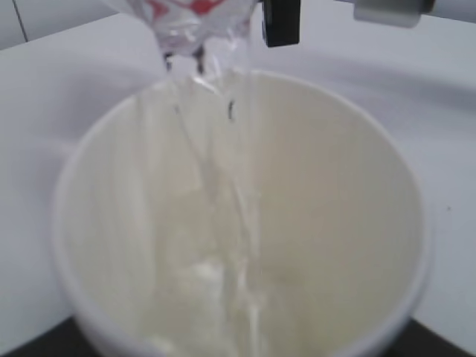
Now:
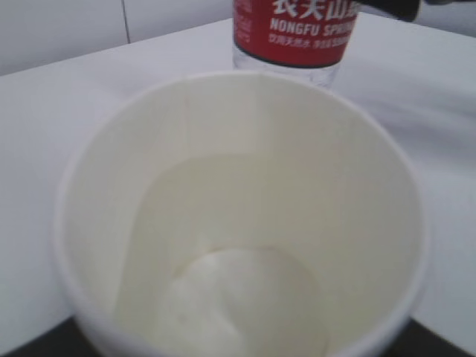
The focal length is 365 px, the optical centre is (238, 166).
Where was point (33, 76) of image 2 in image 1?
out of view
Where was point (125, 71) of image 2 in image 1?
[16, 73]
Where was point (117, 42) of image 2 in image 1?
[14, 41]
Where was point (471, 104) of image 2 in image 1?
[371, 73]
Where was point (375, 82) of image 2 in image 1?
[282, 61]
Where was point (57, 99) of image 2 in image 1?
out of view
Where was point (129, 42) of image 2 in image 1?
[26, 40]
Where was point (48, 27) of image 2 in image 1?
out of view
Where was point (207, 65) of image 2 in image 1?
[110, 57]
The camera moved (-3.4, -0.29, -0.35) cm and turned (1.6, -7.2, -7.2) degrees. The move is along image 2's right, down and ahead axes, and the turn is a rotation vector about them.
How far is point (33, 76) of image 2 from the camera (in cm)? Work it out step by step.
In image 1: out of view, so can't triangulate
Depth ≈ 34.0 cm
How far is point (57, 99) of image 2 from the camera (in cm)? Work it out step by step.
In image 1: out of view, so can't triangulate
Depth ≈ 30.6 cm
